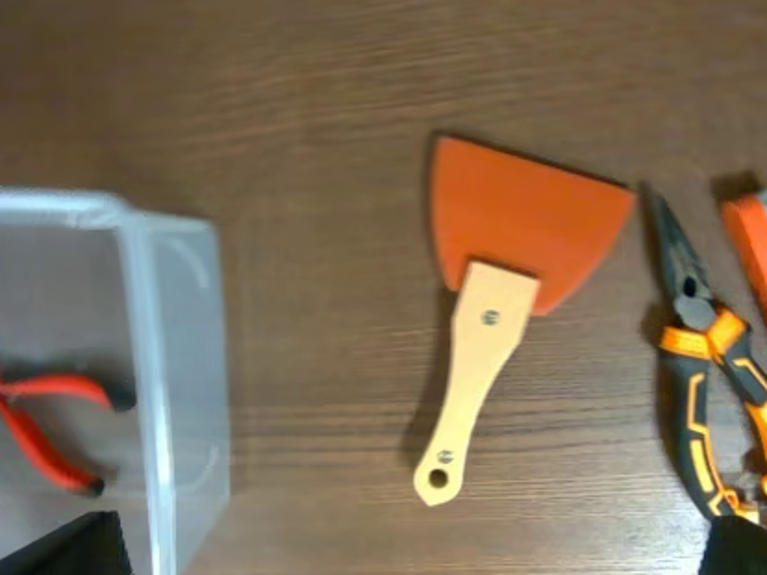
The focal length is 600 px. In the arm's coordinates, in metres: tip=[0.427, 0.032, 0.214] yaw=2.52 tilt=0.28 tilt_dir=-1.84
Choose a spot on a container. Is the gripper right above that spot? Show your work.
Container: at (39, 277)
Going straight down, the gripper lands at: (451, 325)
Offset right in the picture ≈ -0.235 m
Offset up in the picture ≈ 0.019 m
Picture right, in the arm's axes = (cos(yaw), sin(yaw)) = (cos(2.52), sin(2.52)) = (-0.813, 0.582)
Picture up, in the arm's axes = (-sin(yaw), cos(yaw)) = (-0.582, -0.813)
Move = offset right × picture right + offset up × picture up = -0.235 × (-0.813, 0.582) + 0.019 × (-0.582, -0.813) = (0.180, -0.152) m
Goal = tip + move = (0.427, 0.032) + (0.180, -0.152) = (0.607, -0.120) m
Length of the move = √(0.180² + (-0.152)²) = 0.236 m
Lined up (within 0.02 m)? 0.236 ≥ 0.02, so no
